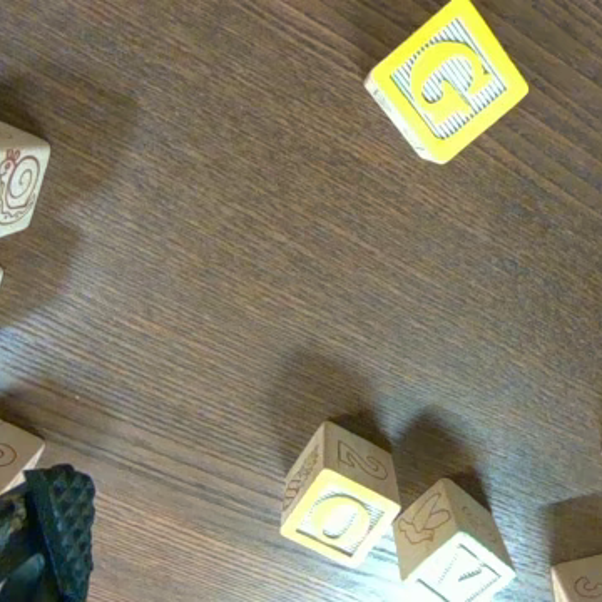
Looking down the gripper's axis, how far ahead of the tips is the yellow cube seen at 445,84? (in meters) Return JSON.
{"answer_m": 0.079}
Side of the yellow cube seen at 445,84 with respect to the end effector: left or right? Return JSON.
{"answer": "right"}
